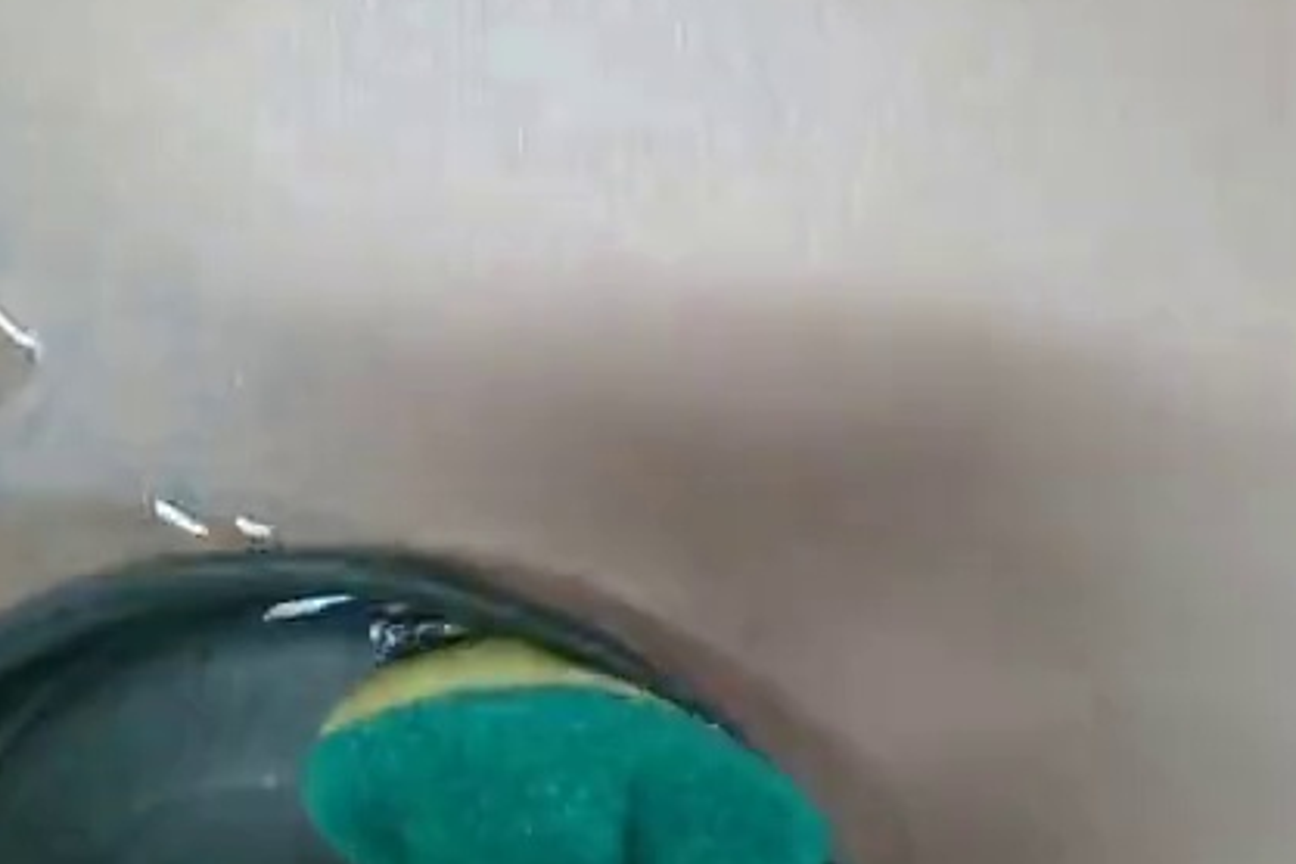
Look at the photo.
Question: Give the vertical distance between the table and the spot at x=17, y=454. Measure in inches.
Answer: 0.0 inches

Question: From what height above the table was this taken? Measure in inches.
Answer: 6.5 inches

